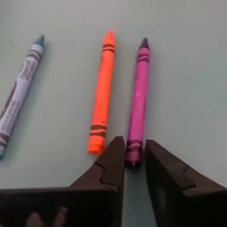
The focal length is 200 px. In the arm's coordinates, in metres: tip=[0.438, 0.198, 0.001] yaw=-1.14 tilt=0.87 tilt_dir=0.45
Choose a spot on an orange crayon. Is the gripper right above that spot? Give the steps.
Orange crayon: pixel (101, 94)
Spot straight below the gripper: (138, 148)
Offset right in the picture ≈ -0.019 m
Offset up in the picture ≈ 0.026 m
Picture right, in the arm's axes = (cos(yaw), sin(yaw)) = (cos(-1.14), sin(-1.14)) = (0.418, -0.909)
Picture up, in the arm's axes = (-sin(yaw), cos(yaw)) = (0.909, 0.418)
Move = offset right × picture right + offset up × picture up = -0.019 × (0.418, -0.909) + 0.026 × (0.909, 0.418) = (0.016, 0.028) m
Target = tip + move = (0.438, 0.198) + (0.016, 0.028) = (0.454, 0.226) m
Length of the move = √(0.016² + 0.028²) = 0.032 m
Lined up (within 0.02 m)? 0.032 ≥ 0.02, so no
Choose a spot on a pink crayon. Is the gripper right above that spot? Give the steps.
Pink crayon: pixel (138, 94)
Spot straight below the gripper: (138, 148)
Offset right in the picture ≈ 0.001 m
Offset up in the picture ≈ 0.027 m
Picture right, in the arm's axes = (cos(yaw), sin(yaw)) = (cos(-1.14), sin(-1.14)) = (0.418, -0.909)
Picture up, in the arm's axes = (-sin(yaw), cos(yaw)) = (0.909, 0.418)
Move = offset right × picture right + offset up × picture up = 0.001 × (0.418, -0.909) + 0.027 × (0.909, 0.418) = (0.025, 0.010) m
Target = tip + move = (0.438, 0.198) + (0.025, 0.010) = (0.463, 0.208) m
Length of the move = √(0.025² + 0.010²) = 0.027 m
Lined up (within 0.02 m)? 0.027 ≥ 0.02, so no
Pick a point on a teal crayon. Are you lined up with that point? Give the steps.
Teal crayon: pixel (16, 101)
Spot straight below the gripper: (138, 148)
Offset right in the picture ≈ -0.067 m
Offset up in the picture ≈ 0.023 m
Picture right, in the arm's axes = (cos(yaw), sin(yaw)) = (cos(-1.14), sin(-1.14)) = (0.418, -0.909)
Picture up, in the arm's axes = (-sin(yaw), cos(yaw)) = (0.909, 0.418)
Move = offset right × picture right + offset up × picture up = -0.067 × (0.418, -0.909) + 0.023 × (0.909, 0.418) = (-0.007, 0.071) m
Target = tip + move = (0.438, 0.198) + (-0.007, 0.071) = (0.431, 0.269) m
Length of the move = √((-0.007)² + 0.071²) = 0.071 m
Lined up (within 0.02 m)? 0.071 ≥ 0.02, so no
